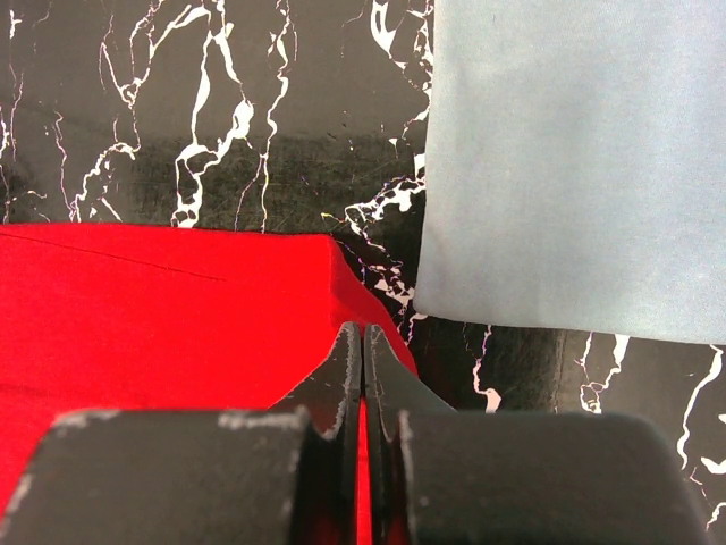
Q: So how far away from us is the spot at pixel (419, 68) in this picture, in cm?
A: about 22.4 centimetres
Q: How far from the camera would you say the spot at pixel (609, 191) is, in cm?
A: about 18.4 centimetres
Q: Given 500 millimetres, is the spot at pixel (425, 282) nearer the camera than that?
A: yes
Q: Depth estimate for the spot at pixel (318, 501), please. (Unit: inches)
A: about 1.9 inches
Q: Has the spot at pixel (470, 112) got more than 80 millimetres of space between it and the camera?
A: yes
